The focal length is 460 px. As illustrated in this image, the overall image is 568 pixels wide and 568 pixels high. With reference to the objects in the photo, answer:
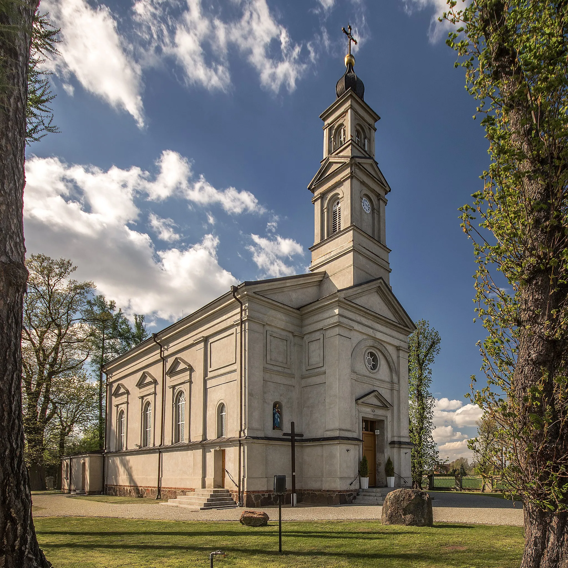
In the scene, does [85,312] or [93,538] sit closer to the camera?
[93,538]

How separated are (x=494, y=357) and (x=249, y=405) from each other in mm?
14083

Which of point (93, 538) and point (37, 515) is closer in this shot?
point (93, 538)

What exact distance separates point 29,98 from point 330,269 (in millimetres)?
18107

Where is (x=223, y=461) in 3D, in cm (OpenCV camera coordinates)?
(-272, 796, 2064)

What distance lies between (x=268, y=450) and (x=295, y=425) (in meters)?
2.09

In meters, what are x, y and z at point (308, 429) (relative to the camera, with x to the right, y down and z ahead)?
(1.14, 6.68, 21.08)

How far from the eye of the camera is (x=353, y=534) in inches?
422

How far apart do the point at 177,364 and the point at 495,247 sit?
21.3 m

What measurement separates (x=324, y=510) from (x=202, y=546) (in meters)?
8.38

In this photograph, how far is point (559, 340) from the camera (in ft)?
20.4

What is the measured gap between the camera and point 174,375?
2555 cm

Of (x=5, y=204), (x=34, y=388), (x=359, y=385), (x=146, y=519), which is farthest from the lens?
(x=34, y=388)

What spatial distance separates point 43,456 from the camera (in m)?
30.8

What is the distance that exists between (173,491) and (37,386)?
14.0m

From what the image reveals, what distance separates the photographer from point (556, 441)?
5969 millimetres

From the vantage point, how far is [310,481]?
2019cm

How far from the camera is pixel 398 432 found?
23266mm

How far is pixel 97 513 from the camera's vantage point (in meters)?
17.1

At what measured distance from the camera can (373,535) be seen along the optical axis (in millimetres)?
10445

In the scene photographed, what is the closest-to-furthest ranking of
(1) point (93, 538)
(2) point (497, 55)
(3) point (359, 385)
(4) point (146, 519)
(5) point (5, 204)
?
(5) point (5, 204), (2) point (497, 55), (1) point (93, 538), (4) point (146, 519), (3) point (359, 385)

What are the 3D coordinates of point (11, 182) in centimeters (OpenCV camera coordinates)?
(-344, -129, 580)

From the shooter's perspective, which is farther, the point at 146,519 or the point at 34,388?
the point at 34,388
